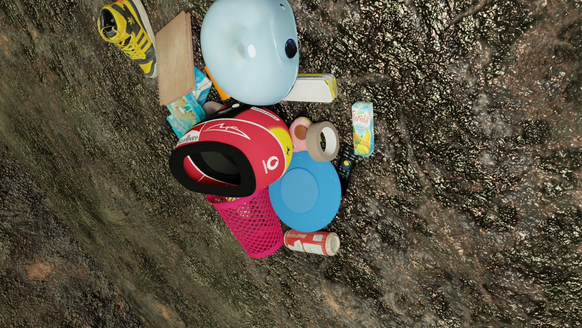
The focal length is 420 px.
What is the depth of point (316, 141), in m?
0.972
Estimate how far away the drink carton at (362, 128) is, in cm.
93.7
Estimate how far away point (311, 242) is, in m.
1.192
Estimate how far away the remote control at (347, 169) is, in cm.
104.5
